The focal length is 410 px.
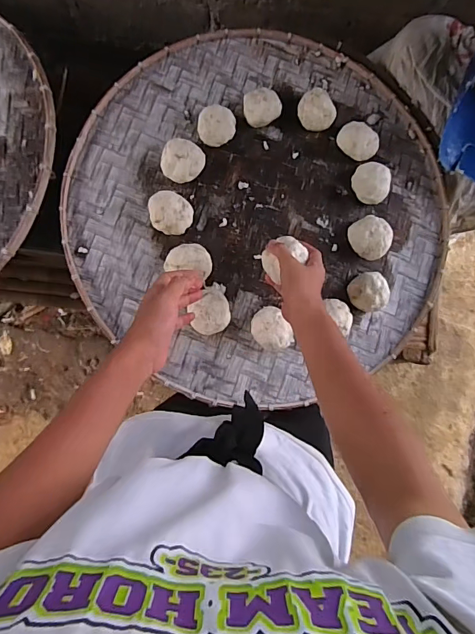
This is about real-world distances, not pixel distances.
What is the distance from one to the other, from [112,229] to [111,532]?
1.830ft

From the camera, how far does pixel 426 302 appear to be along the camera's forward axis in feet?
2.563

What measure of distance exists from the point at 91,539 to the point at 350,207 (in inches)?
26.42

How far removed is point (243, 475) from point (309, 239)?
0.460 m

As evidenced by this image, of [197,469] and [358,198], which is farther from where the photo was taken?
[358,198]

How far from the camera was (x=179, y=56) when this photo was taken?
74.9 cm

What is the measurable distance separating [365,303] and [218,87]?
0.505m

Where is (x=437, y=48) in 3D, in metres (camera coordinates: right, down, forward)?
(0.412, -0.551, 0.765)

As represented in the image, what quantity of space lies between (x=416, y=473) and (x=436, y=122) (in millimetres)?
714

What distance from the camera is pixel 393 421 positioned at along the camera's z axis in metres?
0.433

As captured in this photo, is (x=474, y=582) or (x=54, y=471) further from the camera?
(x=54, y=471)

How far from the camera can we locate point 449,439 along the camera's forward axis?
1.413m

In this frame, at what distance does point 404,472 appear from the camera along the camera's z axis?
408 millimetres

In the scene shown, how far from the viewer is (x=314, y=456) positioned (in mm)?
650

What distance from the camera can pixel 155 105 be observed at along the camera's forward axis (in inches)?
29.37

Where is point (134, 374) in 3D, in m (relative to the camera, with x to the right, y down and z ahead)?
(-0.113, 0.060, 0.470)

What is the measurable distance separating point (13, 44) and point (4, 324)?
86.1 centimetres

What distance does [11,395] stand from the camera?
52.35 inches

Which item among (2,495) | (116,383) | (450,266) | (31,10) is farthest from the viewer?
(450,266)

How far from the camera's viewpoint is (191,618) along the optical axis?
0.738 feet

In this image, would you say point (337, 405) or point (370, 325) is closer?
point (337, 405)

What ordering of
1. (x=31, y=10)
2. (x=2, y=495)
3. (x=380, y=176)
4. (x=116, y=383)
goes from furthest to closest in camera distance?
(x=31, y=10), (x=380, y=176), (x=116, y=383), (x=2, y=495)

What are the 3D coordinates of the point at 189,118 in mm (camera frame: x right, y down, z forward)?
(-92, -386, 754)
